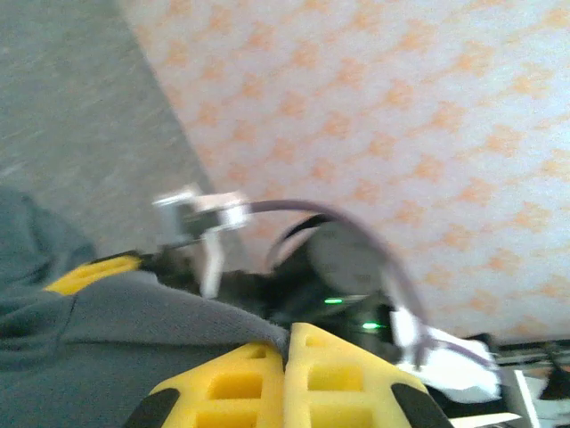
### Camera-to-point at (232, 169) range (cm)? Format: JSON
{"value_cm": 78.3}

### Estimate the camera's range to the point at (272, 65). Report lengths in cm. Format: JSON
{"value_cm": 67.4}

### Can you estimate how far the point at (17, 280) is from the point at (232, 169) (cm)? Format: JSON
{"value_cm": 48.6}

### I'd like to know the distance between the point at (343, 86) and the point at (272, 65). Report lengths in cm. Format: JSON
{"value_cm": 14.5}

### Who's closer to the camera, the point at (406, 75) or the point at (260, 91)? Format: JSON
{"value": "point at (406, 75)"}

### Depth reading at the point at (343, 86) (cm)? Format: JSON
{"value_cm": 63.8}

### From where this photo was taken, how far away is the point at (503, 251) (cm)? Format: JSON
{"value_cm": 62.9}

